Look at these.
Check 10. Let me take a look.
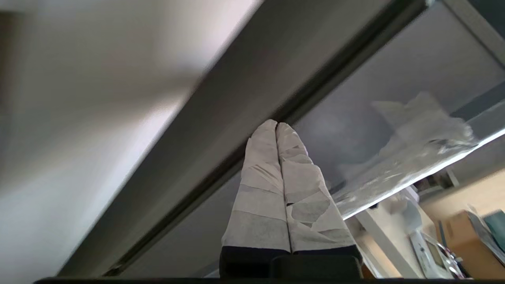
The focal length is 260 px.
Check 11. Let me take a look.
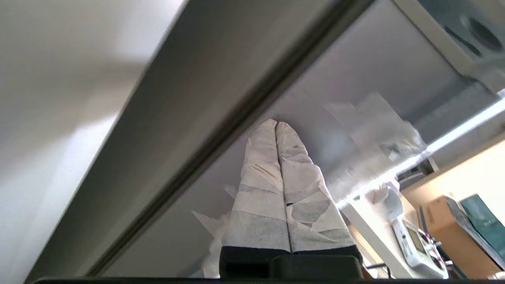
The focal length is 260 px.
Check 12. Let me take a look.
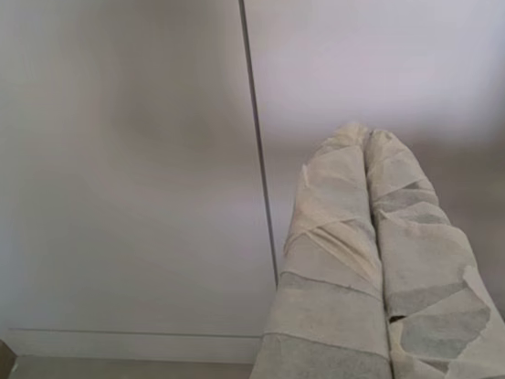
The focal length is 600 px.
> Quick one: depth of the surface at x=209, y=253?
77.8 cm
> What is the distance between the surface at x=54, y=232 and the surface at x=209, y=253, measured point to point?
19.2 cm
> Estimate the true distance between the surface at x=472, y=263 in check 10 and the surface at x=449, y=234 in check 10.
10.6 cm
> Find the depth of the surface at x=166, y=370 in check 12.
104.3 cm
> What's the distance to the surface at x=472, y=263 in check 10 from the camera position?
82.2 cm
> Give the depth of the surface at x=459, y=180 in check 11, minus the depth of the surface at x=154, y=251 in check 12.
69.5 cm
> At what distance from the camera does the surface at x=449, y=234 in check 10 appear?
90.5 cm
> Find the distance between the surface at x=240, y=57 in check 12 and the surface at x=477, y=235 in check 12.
37.3 cm
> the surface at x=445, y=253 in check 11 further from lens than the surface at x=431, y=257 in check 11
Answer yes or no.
yes
